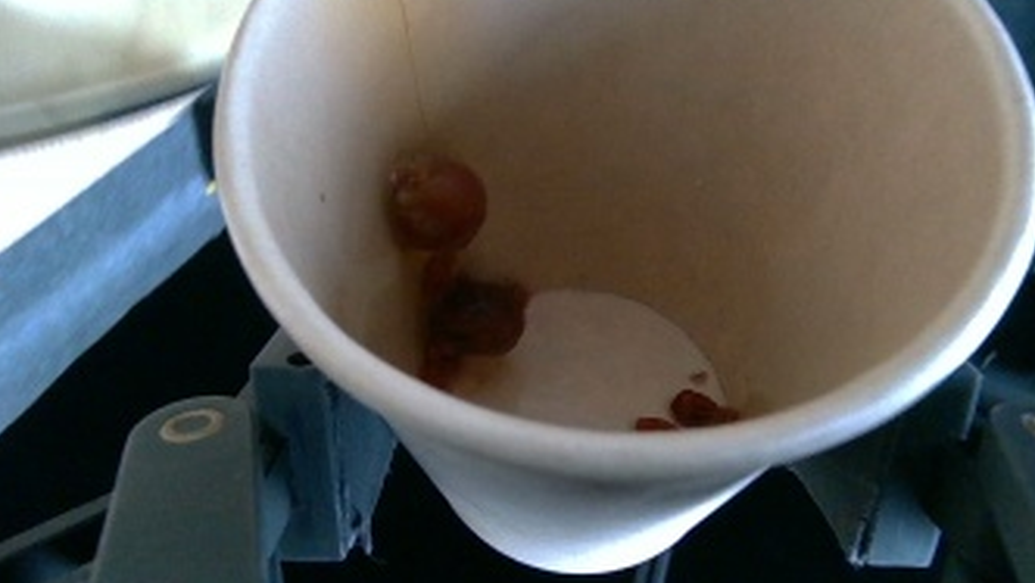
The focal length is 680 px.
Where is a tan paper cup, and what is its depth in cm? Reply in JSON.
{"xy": [718, 82], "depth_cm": 9.5}
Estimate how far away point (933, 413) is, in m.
0.073
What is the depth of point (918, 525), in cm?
8.0
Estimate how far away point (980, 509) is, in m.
0.071
